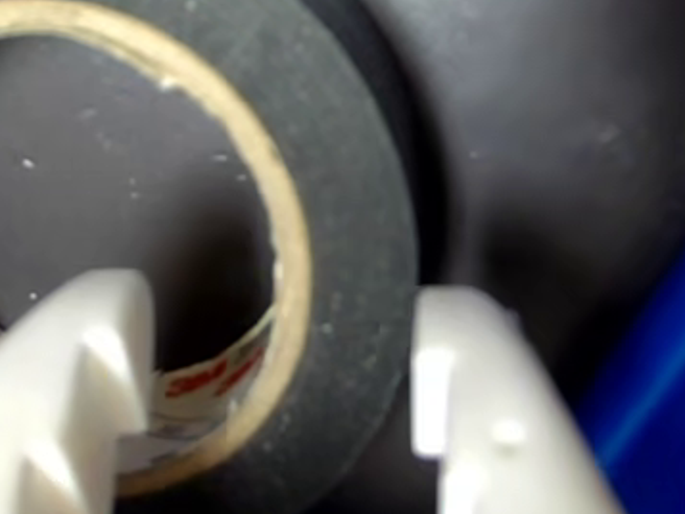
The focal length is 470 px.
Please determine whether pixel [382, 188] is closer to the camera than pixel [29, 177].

Yes.

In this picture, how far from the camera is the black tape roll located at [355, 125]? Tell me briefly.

It's roughly 8.9 cm from the lens.

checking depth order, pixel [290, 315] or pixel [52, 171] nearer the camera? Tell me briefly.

I'd say pixel [290, 315].

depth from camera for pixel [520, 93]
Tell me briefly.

Roughly 11.1 cm.

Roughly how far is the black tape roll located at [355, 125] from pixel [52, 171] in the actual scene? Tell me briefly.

Just about 8.7 cm.

